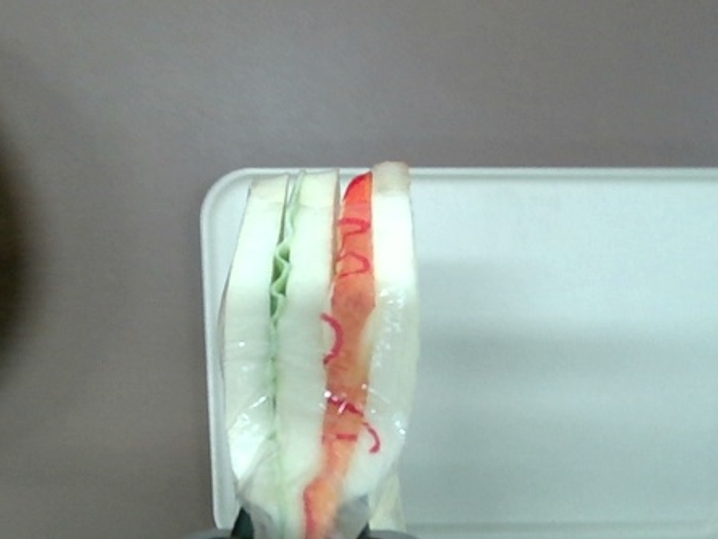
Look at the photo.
[INFO] camera depth of the tray at (612, 344) (mm): 419
[INFO] sandwich pixel: (318, 344)
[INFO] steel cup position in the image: can't see any steel cup
